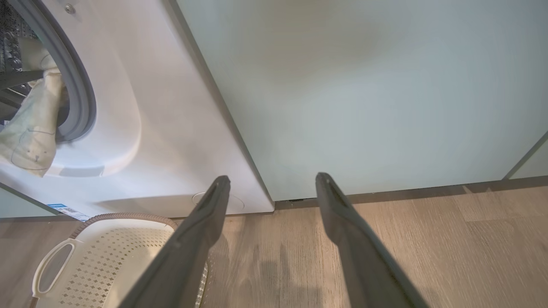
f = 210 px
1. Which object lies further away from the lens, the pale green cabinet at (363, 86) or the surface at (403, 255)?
The surface at (403, 255), it's more distant.
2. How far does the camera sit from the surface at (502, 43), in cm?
17.9 cm or so.
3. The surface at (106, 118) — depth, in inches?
Roughly 11.5 in from the viewpoint.
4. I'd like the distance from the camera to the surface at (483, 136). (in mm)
Somewhere near 265 mm.
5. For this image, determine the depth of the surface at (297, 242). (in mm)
Estimated at 432 mm.
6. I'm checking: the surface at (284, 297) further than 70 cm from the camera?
nope
